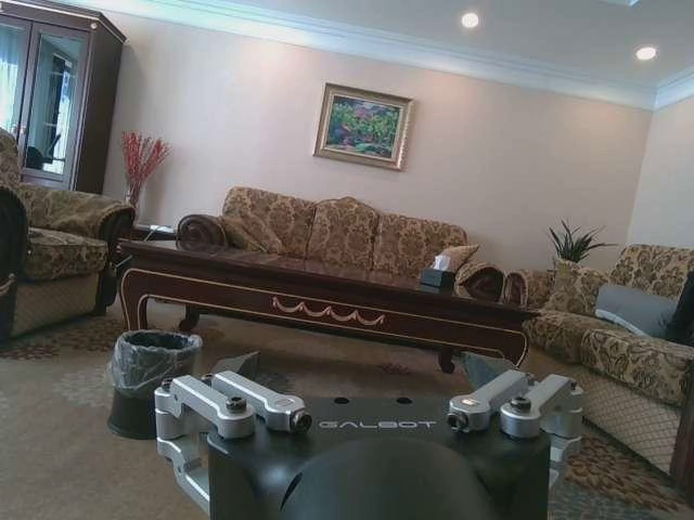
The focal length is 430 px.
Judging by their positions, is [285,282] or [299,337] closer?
[285,282]

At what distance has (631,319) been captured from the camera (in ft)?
6.713

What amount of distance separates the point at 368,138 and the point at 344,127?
227 millimetres

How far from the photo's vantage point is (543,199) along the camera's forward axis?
12.341 ft

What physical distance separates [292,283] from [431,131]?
2.582 m

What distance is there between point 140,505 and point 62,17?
3.638 metres

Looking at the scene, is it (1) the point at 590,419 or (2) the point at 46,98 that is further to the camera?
(2) the point at 46,98

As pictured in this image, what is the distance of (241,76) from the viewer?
11.906 feet

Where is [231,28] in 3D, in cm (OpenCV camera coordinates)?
(-93.8, -200.5, 360.4)

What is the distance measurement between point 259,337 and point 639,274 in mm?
2256

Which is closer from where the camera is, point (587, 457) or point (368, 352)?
point (587, 457)

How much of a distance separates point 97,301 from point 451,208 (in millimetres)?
2811

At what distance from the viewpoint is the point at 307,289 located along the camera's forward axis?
1.662 metres

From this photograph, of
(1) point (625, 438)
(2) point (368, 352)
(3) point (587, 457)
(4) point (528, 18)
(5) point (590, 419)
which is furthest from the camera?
(4) point (528, 18)

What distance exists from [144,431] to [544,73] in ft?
13.340

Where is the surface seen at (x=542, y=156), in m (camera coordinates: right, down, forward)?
(1.794, -0.943, 3.746)

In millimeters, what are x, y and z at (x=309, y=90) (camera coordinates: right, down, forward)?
(-272, -1489, 3654)

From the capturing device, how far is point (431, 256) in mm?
3328

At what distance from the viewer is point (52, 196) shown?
7.372ft

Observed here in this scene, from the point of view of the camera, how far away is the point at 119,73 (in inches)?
141.25

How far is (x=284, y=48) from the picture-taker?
3.627 metres

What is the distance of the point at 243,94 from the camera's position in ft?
11.937

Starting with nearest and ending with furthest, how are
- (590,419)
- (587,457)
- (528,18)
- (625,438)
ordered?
(587,457)
(625,438)
(590,419)
(528,18)
